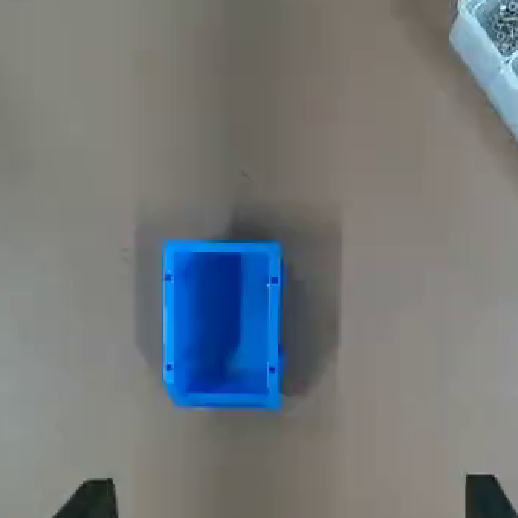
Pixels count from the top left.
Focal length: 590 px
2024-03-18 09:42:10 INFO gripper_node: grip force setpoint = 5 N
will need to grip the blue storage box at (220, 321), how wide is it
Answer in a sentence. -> The blue storage box at (220, 321) measures 11.6cm across.
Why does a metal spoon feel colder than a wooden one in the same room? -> Metal conducts heat away from your hand faster than wood does, so it feels colder even at the same temperature.
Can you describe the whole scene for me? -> The camera looks down on a plain beige-grey surface with an empty blue plastic bin near the middle, casting soft shadows. Part of a pale container holding small metal pieces shows in the top right corner. Two dark gripper tips poke in along the bottom edge.
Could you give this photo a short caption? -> Empty blue bin seen from above
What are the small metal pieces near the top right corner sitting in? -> A whitish, translucent container
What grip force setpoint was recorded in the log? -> 5 N
